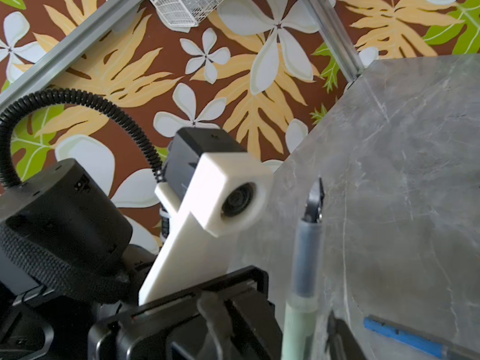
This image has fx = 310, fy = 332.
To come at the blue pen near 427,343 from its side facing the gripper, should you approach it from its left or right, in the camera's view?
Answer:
Left
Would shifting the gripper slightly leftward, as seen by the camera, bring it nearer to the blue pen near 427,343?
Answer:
No
